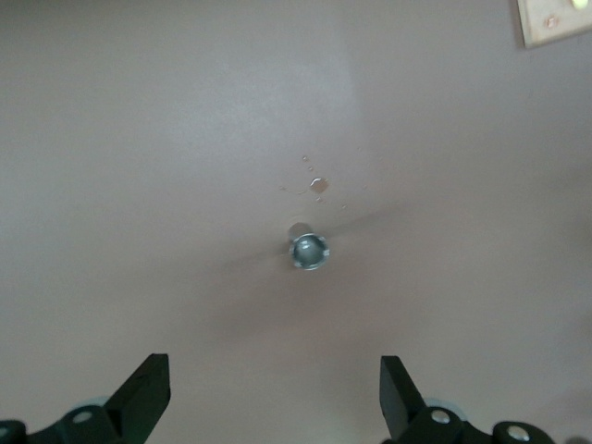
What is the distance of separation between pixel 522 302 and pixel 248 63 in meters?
0.621

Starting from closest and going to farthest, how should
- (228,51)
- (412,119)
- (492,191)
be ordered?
(228,51) < (412,119) < (492,191)

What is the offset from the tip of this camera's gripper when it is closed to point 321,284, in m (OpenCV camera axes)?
(0.047, 0.035, 0.433)

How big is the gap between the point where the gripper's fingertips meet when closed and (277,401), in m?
0.527

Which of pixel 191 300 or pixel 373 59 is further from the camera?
pixel 191 300

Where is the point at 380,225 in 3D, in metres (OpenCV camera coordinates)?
(0.134, -0.001, 0.589)

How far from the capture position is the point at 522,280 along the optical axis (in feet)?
2.085

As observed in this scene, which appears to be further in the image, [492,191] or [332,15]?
[492,191]

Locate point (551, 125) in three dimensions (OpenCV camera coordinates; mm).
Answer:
(418, -166, 588)

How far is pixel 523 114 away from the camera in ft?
1.900

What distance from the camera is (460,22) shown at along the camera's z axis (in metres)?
0.542

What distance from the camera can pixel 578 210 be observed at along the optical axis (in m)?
0.621

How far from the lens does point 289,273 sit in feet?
1.927

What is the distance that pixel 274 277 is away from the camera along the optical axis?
58.6 centimetres

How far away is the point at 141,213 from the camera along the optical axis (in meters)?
0.545

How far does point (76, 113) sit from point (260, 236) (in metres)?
0.320

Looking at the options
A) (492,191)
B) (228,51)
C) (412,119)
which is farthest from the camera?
(492,191)

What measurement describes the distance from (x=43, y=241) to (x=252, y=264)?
0.317m

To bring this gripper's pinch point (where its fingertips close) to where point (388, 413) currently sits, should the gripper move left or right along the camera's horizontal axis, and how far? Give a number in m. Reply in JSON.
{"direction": "right", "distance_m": 0.044}

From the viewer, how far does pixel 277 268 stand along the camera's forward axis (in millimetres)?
583

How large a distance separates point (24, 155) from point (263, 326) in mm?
439

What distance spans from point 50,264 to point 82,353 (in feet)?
0.509

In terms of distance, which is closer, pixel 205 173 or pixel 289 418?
pixel 205 173

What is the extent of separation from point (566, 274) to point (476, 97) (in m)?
0.362

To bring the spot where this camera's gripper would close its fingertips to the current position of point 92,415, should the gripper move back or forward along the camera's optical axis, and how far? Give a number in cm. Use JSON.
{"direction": "back", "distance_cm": 6.0}

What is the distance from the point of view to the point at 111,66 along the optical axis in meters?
0.503

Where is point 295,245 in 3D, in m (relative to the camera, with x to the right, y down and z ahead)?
(-0.005, 0.027, 0.481)
